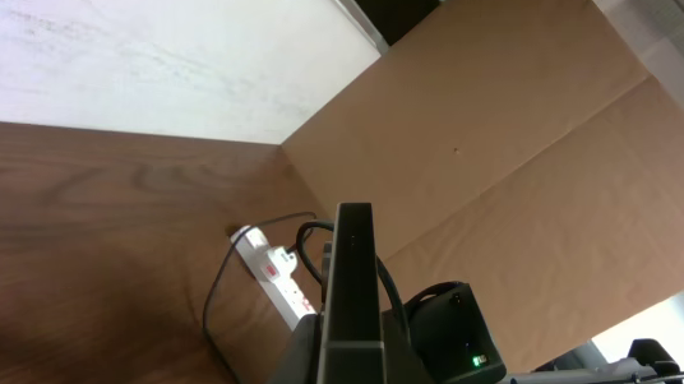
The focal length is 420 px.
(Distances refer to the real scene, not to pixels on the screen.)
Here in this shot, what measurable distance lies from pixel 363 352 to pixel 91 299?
452mm

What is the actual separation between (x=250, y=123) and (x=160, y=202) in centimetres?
34.3

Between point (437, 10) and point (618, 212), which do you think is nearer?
point (618, 212)

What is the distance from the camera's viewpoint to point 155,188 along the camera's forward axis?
61.8 cm

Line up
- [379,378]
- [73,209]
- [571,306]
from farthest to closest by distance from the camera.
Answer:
[571,306] → [73,209] → [379,378]

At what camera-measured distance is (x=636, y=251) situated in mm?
845

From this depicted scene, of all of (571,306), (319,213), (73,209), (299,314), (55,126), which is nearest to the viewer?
(73,209)

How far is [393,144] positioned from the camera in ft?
3.323

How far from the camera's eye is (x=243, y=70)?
27.55 inches

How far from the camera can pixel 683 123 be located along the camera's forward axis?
0.796 metres

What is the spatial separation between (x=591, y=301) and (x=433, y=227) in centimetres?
37.9

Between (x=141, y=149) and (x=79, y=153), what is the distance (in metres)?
0.109

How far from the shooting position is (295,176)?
1.084 m

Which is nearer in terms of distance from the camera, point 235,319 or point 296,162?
point 235,319

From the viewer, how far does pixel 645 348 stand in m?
0.337

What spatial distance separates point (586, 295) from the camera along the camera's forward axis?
0.884 metres

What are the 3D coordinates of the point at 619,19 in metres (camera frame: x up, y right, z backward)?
(1.287, 2.071, -2.969)

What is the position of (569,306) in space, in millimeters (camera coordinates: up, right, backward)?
(-256, 507, -897)

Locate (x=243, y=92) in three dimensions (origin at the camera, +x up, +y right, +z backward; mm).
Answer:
(182, -180, -765)

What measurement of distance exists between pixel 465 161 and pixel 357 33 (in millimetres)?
374

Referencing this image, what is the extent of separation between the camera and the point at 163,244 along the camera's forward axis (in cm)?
56.2

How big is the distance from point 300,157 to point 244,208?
13.79 inches

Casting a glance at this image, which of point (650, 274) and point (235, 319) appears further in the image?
point (650, 274)
